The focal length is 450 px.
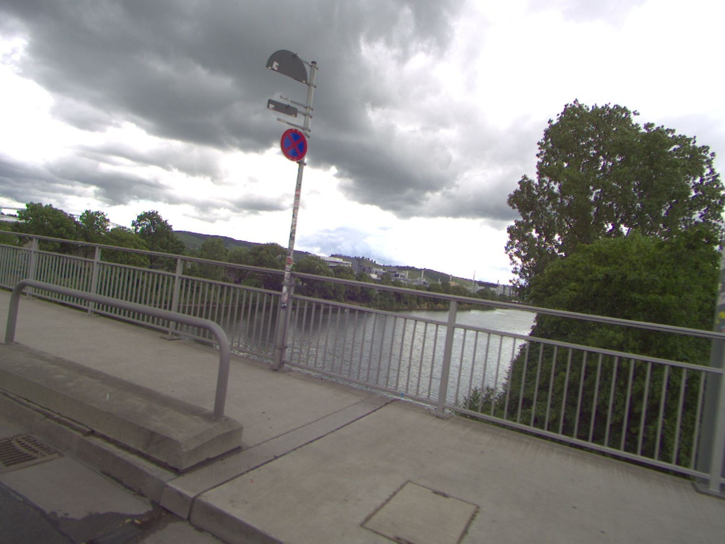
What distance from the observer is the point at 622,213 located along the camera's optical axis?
1494 inches

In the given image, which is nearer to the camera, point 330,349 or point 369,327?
point 369,327

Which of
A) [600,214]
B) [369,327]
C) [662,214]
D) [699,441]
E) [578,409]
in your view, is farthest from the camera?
[600,214]

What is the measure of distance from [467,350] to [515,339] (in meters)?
0.51

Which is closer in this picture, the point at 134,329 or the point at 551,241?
the point at 134,329

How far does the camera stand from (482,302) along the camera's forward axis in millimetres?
4882

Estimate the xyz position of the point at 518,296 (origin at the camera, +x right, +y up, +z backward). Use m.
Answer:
(13.42, -2.03, -39.40)

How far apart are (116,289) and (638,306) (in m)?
13.8

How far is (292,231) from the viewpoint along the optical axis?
19.4 feet

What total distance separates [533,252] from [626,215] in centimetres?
681

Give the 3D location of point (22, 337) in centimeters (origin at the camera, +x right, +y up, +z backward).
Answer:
(-478, -88, -602)

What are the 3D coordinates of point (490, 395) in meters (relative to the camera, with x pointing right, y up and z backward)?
(9.61, -9.04, -34.22)

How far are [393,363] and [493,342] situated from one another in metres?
1.18

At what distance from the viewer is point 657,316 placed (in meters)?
12.2

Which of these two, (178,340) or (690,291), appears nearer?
(178,340)

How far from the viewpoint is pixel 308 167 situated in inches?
237

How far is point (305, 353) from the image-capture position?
19.6ft

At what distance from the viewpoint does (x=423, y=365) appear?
16.8 feet

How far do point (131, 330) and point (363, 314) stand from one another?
14.7 ft

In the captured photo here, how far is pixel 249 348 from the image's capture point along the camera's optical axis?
6.37 metres

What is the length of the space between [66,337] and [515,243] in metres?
37.9

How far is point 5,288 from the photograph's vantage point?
957cm

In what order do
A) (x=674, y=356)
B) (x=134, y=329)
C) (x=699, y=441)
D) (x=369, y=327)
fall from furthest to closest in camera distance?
(x=674, y=356)
(x=699, y=441)
(x=134, y=329)
(x=369, y=327)
